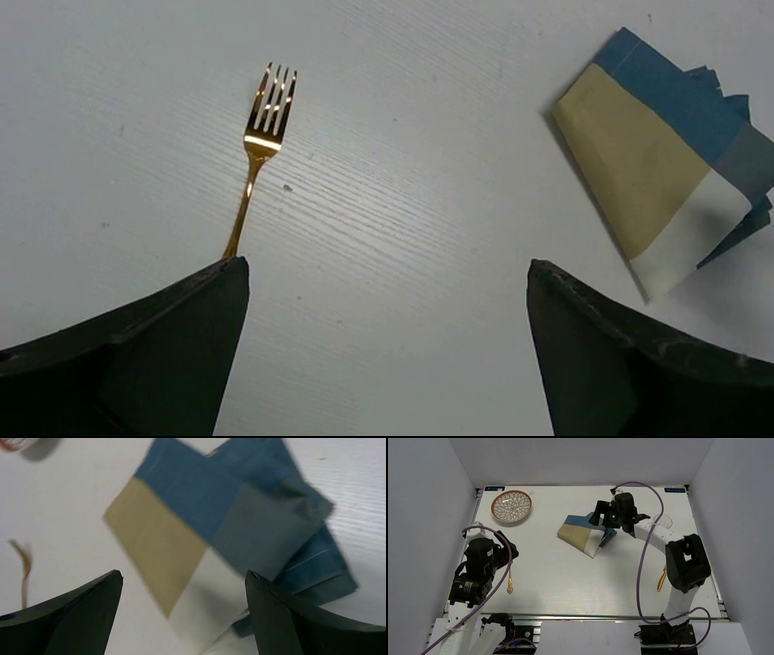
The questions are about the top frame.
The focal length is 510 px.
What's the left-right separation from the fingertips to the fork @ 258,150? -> Left: 10.0 cm
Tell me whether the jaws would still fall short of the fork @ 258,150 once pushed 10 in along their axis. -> No
